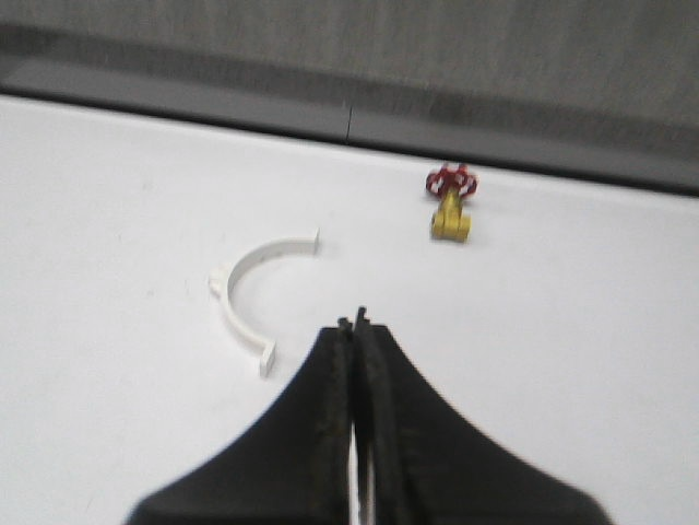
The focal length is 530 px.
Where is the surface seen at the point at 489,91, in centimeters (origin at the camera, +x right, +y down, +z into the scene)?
(14.3, -15.0, 55.1)

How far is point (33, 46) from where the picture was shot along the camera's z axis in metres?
0.577

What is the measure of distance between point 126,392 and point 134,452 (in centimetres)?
4.5

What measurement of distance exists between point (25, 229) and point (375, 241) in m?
0.312

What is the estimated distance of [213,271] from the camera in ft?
1.504

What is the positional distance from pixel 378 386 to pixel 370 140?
53.8 centimetres

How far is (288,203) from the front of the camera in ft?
1.755

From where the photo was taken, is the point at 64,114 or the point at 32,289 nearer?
the point at 32,289

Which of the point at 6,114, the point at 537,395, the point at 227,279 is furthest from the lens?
the point at 6,114

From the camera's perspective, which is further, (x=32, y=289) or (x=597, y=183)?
(x=597, y=183)

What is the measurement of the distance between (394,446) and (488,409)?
1.141 feet

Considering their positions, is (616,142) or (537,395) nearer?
(537,395)

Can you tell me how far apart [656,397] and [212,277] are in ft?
1.195

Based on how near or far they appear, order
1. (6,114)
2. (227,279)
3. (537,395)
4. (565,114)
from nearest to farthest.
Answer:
(537,395), (227,279), (565,114), (6,114)

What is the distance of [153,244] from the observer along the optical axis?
0.478 meters

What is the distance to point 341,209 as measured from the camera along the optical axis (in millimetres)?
538

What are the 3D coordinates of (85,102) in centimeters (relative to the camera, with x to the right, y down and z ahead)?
(-30.6, -15.7, 62.5)

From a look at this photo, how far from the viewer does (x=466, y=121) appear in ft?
1.893

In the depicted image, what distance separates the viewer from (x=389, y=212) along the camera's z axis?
0.541 metres

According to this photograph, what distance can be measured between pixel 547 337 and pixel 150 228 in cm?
36.2

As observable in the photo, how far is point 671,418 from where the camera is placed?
0.401m

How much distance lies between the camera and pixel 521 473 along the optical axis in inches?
2.61

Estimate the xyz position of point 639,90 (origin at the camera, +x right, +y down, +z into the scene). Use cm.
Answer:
(32.0, -16.4, 59.8)
